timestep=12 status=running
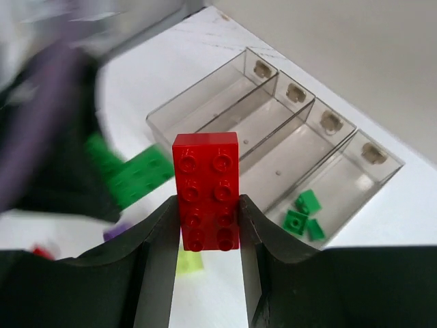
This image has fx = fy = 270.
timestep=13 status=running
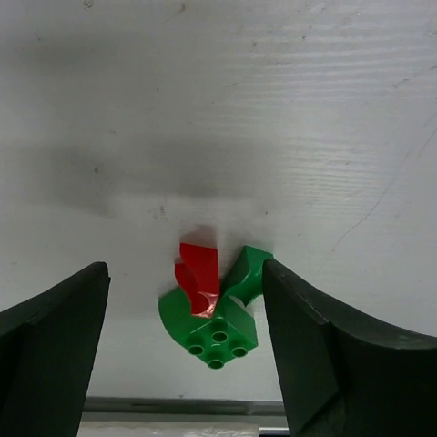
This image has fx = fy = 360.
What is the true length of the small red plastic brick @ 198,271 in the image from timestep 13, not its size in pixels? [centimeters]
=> 3.3
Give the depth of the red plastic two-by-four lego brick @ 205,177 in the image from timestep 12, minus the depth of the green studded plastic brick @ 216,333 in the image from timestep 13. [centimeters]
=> -4.1
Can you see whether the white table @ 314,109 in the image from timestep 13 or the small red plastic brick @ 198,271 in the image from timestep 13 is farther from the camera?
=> small red plastic brick
